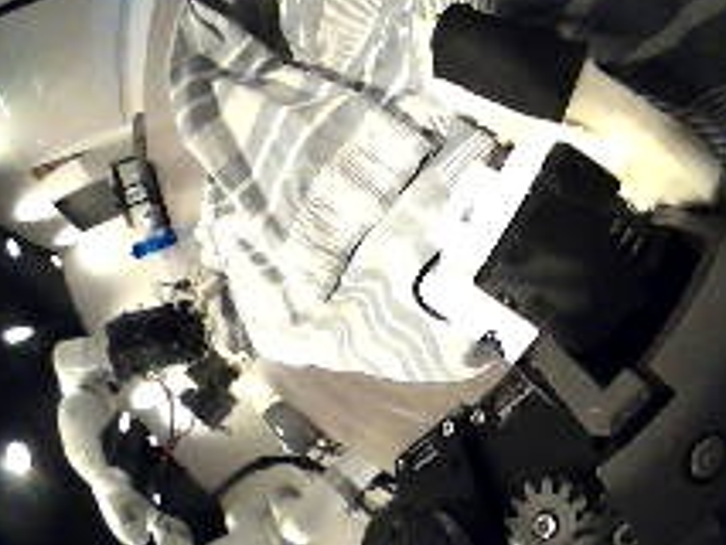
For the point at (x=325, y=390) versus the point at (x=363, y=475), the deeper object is the point at (x=363, y=475).
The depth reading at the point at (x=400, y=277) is 13 cm.
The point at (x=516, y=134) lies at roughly 6 cm from the camera.
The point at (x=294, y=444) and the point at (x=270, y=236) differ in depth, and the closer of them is the point at (x=270, y=236).
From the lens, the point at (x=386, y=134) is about 10 cm away.
